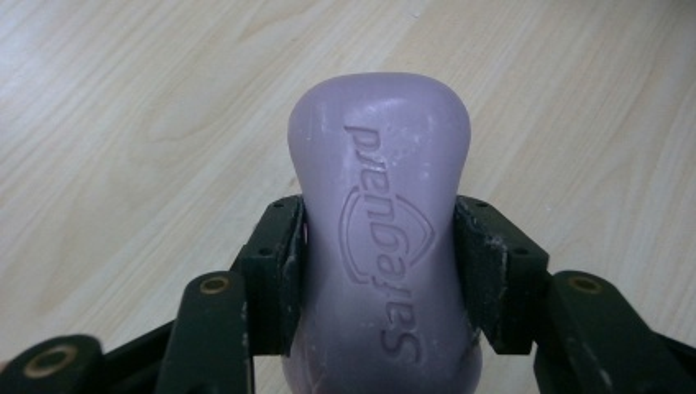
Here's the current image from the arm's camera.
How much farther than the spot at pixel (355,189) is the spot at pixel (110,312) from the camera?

Just about 0.074 m.

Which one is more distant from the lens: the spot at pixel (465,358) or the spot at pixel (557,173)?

The spot at pixel (557,173), it's more distant.

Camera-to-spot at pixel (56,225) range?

That's 0.162 m.

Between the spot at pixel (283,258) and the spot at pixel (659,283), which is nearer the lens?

That would be the spot at pixel (283,258).

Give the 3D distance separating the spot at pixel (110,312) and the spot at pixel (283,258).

Around 0.126 m.

